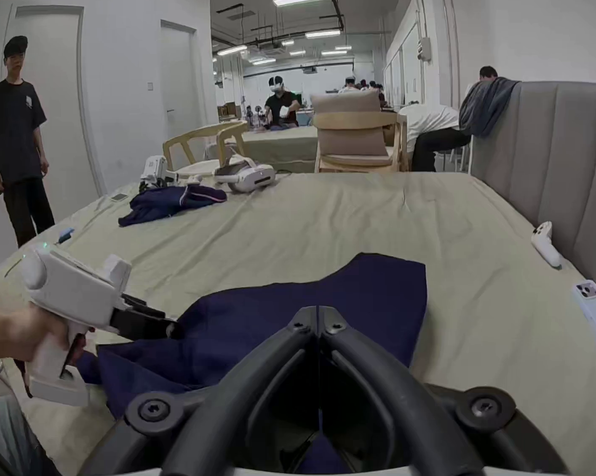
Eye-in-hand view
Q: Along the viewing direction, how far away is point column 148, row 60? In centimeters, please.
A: 193.2 cm
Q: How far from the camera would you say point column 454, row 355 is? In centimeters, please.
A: 23.6 cm
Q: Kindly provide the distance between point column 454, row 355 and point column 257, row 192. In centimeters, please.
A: 75.2 cm
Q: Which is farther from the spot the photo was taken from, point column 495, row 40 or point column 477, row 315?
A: Point column 495, row 40
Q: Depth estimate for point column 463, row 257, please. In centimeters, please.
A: 38.6 cm
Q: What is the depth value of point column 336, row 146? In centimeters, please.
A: 131.9 cm
